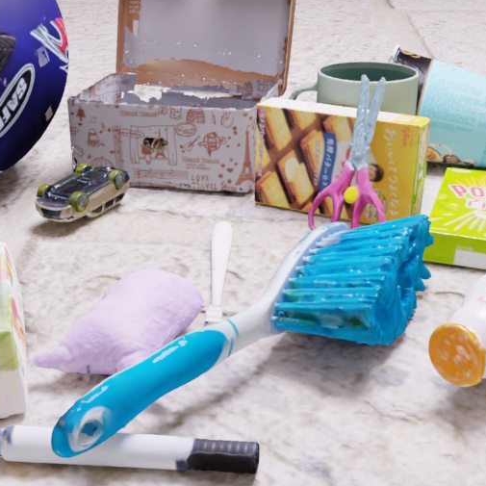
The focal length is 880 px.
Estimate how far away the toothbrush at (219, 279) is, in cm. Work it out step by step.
Opposite edges: (223, 221), (214, 324)
True span across the line of sight: about 7.2 cm
Span in pixels = sqrt((223 - 214)^2 + (324 - 221)^2) = 103 px
Distance from the camera = focal length * true span / span in pixels = 880 * 7.2 / 103 = 61.5 cm
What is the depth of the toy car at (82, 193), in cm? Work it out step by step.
Opposite edges: (42, 216), (125, 171)
True span across the line of sight: about 7.8 cm
Span in pixels = sqrt((125 - 42)^2 + (216 - 171)^2) = 94 px
Distance from the camera = focal length * true span / span in pixels = 880 * 7.8 / 94 = 73.0 cm
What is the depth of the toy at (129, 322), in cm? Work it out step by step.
Opposite edges: (61, 371), (185, 279)
True span across the line of sight: about 9.2 cm
Span in pixels = sqrt((185 - 61)^2 + (371 - 279)^2) = 154 px
Distance from the camera = focal length * true span / span in pixels = 880 * 9.2 / 154 = 52.6 cm
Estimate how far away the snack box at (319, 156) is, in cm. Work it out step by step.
Opposite edges: (254, 149), (426, 171)
True span across the line of sight: about 14.1 cm
Span in pixels = sqrt((426 - 254)^2 + (171 - 149)^2) = 173 px
Distance from the camera = focal length * true span / span in pixels = 880 * 14.1 / 173 = 71.7 cm
